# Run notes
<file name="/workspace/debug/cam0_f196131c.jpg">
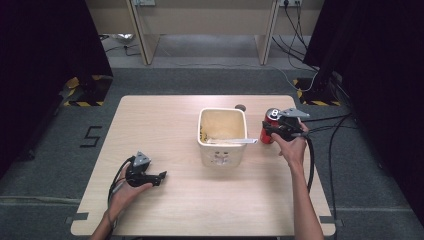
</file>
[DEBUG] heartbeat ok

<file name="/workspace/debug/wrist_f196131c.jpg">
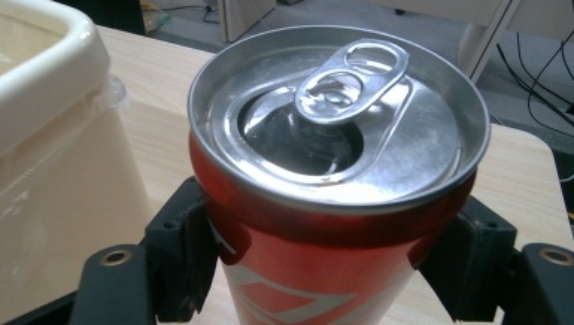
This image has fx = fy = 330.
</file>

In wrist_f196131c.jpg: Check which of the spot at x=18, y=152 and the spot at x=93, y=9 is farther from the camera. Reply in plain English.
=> Comparing how far the spot at x=18, y=152 and the spot at x=93, y=9 are from the camera, the farther is the spot at x=93, y=9.
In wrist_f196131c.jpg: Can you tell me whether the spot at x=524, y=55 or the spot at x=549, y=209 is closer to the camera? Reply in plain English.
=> Weighing the spot at x=524, y=55 against the spot at x=549, y=209 for camera distance, the nearer is the spot at x=549, y=209.
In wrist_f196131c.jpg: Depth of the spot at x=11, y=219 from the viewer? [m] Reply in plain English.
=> The distance from the camera to the spot at x=11, y=219 is 0.10 m.
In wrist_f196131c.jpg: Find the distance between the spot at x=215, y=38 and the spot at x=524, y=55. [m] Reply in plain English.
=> Straight-line distance, the spot at x=215, y=38 to the spot at x=524, y=55: 1.65 m.
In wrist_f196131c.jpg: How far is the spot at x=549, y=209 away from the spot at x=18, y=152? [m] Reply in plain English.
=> Between the spot at x=549, y=209 and the spot at x=18, y=152, the distance is 0.33 m.
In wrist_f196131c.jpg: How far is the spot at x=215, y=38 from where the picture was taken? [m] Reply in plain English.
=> Measured from the camera, the spot at x=215, y=38 is 1.74 m away.
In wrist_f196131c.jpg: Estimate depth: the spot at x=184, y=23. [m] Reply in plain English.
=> The camera depth at the spot at x=184, y=23 is 1.84 m.
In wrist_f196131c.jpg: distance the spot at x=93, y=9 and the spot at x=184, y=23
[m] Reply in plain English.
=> The estimated distance from the spot at x=184, y=23 to the spot at x=93, y=9 is 0.61 m.
